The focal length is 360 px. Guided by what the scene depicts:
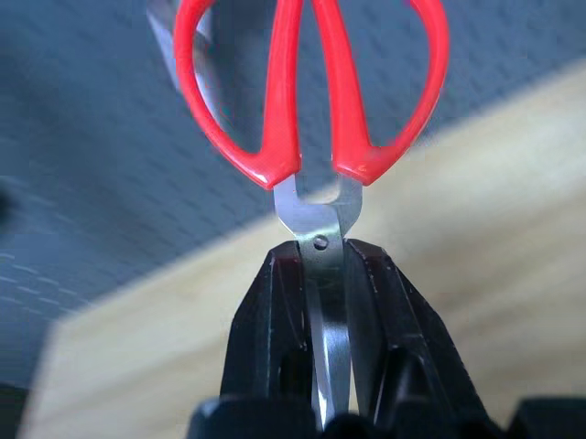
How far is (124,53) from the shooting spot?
0.749ft

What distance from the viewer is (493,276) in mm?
227

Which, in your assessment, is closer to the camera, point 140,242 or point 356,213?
point 356,213

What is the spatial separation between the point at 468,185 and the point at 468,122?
7.5cm

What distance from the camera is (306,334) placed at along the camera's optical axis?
0.067 metres

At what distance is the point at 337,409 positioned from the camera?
0.096 m

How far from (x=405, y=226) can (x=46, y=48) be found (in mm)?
268

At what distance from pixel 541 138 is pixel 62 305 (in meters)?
0.489

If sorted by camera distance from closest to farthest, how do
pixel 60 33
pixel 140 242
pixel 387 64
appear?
1. pixel 60 33
2. pixel 387 64
3. pixel 140 242

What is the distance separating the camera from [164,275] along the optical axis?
378 millimetres

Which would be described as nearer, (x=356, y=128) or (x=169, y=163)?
(x=356, y=128)

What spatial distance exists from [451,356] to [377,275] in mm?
22

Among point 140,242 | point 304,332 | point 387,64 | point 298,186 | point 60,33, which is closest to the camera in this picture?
point 304,332

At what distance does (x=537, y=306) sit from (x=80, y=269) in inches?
15.37

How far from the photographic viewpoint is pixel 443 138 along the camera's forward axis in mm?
317

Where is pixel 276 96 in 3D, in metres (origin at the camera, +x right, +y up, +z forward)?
(-0.005, 0.034, 0.098)

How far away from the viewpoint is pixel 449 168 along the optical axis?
0.963 ft

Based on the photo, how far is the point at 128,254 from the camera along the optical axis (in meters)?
0.361

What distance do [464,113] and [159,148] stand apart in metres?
0.261

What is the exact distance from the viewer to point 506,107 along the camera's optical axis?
0.309 m

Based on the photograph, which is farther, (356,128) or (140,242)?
(140,242)

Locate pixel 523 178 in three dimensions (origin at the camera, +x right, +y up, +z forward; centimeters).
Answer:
(16.7, 3.1, 26.0)

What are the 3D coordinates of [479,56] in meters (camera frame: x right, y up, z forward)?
(0.148, 0.131, 0.285)
